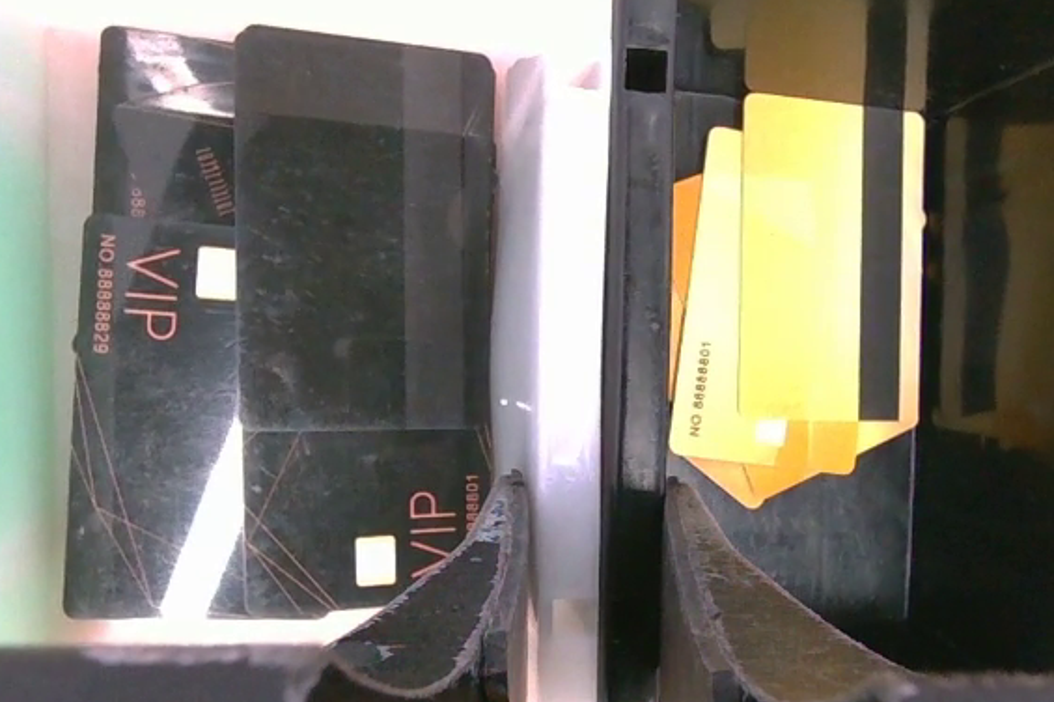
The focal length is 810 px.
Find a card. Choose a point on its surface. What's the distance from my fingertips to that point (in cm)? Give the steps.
Where the fingertips would meet: at (606, 500), depth ≈ 14.9 cm
Card: at (799, 374), depth ≈ 21.0 cm
Ahead = object depth − fingertip depth = 21.0 − 14.9 = 6.1 cm
Right of the fingertips ≈ 5.0 cm
Down from the fingertips ≈ -2.6 cm
Distance = √(ahead² + right² + down²) = √(6.1² + 5.0² + (-2.6)²) = 8.3 cm
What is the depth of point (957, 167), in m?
0.21
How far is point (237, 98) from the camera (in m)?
0.20
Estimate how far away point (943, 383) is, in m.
0.21
